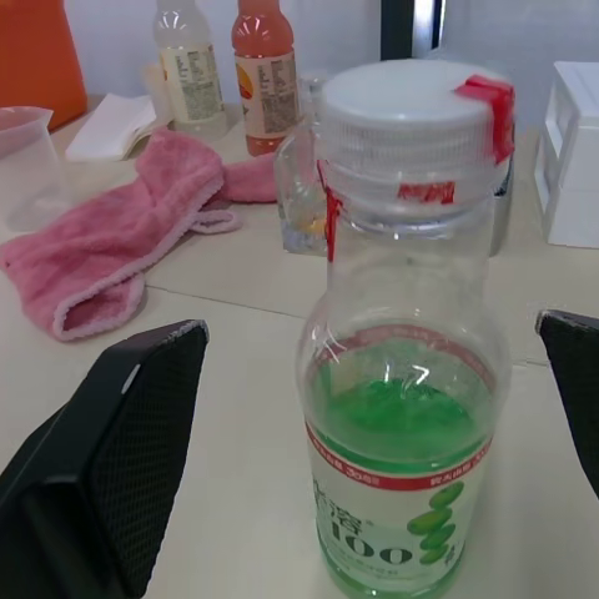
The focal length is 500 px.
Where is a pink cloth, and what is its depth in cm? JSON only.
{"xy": [75, 275], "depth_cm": 35.8}
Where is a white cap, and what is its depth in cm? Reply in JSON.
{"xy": [397, 125], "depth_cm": 7.6}
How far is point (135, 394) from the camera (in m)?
0.067
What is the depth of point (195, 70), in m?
0.548
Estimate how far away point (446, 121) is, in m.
0.076
